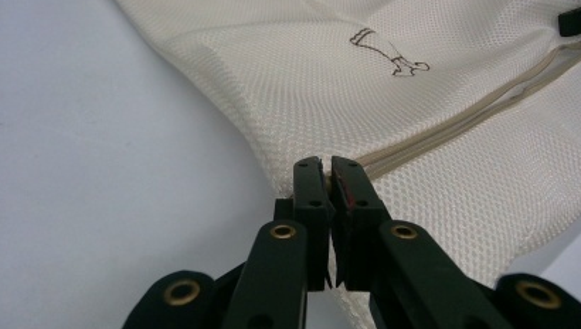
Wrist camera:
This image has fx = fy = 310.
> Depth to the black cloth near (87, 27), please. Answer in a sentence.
No black cloth in view, so I can't say.
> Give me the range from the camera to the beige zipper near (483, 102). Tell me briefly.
Approximately 23.9 cm.
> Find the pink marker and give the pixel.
I can't see the pink marker here.
